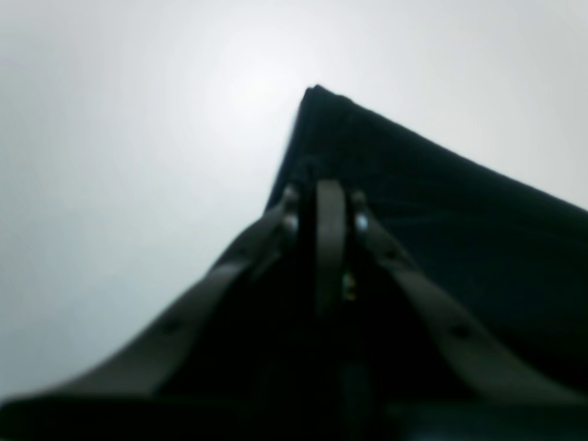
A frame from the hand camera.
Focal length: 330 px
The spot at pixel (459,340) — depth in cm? 5.9
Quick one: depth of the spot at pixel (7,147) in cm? 12.2
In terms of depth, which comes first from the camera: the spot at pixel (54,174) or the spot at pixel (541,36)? spot at pixel (54,174)
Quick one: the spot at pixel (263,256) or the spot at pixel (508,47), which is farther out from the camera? spot at pixel (508,47)
